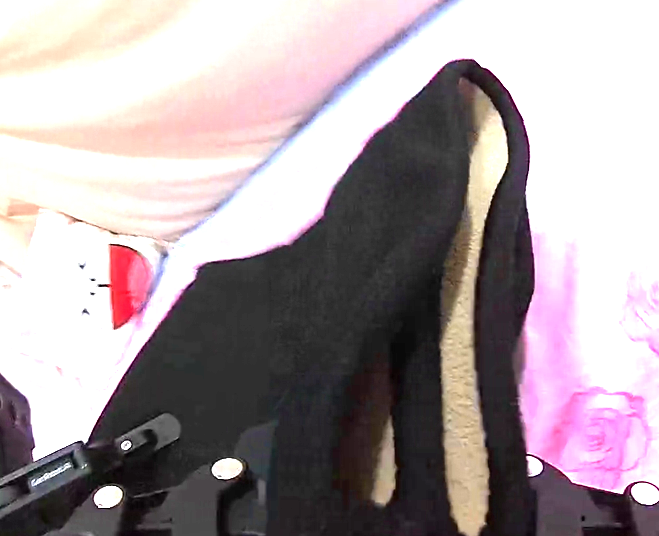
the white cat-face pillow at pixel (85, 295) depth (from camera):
74.9 centimeters
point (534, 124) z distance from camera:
20.6 centimeters
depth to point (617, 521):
5.5 centimeters
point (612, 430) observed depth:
9.6 centimeters
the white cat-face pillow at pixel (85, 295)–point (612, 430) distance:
89.0 centimeters
